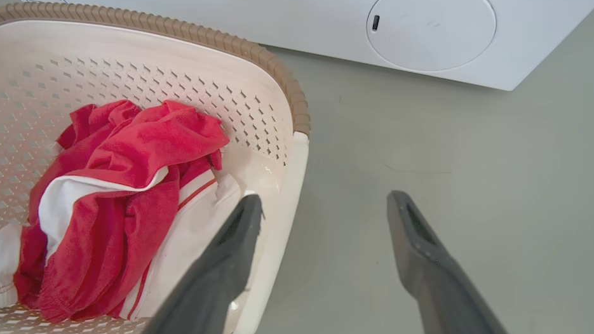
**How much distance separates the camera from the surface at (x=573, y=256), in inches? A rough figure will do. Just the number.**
12

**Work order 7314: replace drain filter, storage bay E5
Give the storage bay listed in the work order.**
E5

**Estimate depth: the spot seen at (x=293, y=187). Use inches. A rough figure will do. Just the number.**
7

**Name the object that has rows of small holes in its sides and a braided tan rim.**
laundry basket

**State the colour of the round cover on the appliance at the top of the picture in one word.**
White

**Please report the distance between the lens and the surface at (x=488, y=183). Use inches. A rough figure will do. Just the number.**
13

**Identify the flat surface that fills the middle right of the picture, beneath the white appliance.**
the floor

